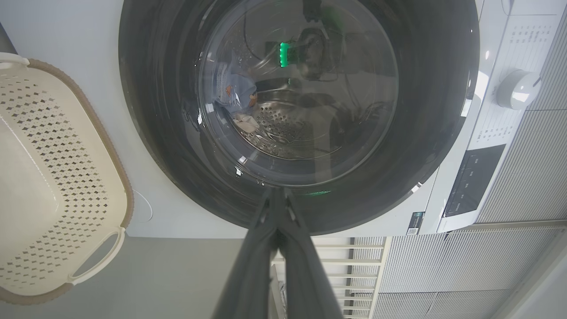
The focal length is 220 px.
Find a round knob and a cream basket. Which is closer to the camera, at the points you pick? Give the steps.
Round knob: at (516, 88), depth ≈ 27.0 cm
Cream basket: at (48, 186), depth ≈ 36.5 cm
Depths: 27.0 < 36.5
Answer: round knob
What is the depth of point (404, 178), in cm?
32.4
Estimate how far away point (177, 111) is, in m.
0.313
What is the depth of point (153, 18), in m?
0.251
